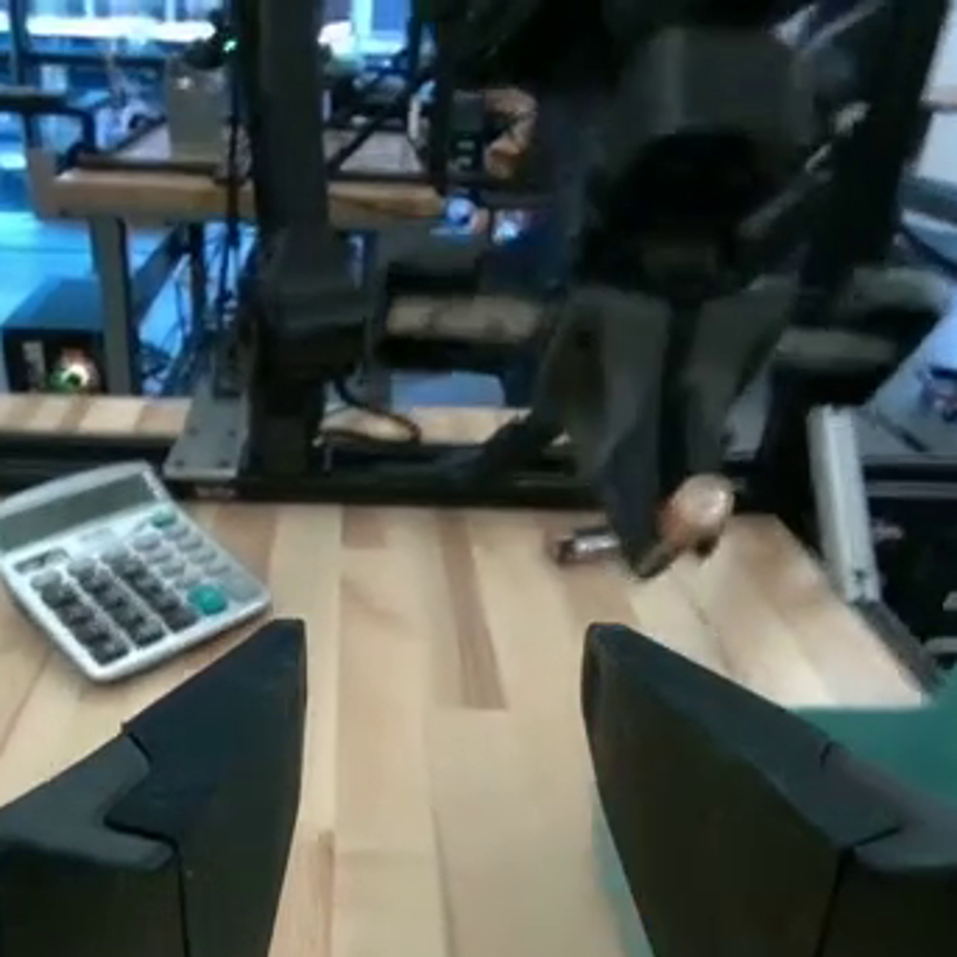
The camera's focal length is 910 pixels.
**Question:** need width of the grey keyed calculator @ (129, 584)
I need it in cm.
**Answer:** 11.8 cm, roughly.

